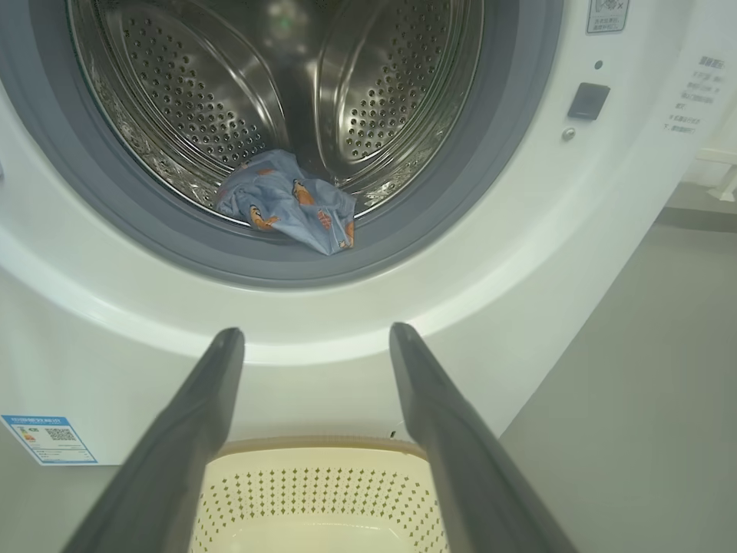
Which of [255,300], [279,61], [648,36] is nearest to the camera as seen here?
[648,36]

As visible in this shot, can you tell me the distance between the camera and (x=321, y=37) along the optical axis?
525 millimetres

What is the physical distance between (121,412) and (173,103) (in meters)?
0.437

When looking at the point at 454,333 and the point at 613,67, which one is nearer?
the point at 613,67

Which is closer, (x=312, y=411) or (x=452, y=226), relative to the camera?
(x=452, y=226)

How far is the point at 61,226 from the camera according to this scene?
253 mm

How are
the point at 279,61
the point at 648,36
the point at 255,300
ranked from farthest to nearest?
the point at 279,61
the point at 255,300
the point at 648,36

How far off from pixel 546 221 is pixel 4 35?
380 mm

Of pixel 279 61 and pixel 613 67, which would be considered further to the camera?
pixel 279 61

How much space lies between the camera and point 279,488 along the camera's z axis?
406 millimetres

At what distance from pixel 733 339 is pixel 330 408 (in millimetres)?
1003

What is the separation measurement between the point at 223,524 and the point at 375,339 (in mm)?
286

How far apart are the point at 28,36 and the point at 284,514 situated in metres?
0.496

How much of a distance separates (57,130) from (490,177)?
0.298 meters

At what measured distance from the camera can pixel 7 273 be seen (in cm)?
24.6

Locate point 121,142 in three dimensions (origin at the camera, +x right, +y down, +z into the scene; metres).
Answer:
(-0.202, -0.111, 0.291)

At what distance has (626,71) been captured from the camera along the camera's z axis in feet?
0.859

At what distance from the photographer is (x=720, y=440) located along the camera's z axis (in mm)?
649

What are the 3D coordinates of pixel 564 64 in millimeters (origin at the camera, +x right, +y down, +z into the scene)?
(125, -136, 255)

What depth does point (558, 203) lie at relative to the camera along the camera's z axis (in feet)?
1.025

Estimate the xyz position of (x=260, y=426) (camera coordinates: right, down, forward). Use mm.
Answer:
(-121, 171, 406)

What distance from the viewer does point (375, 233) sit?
1.057ft

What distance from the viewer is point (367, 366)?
1.217 ft
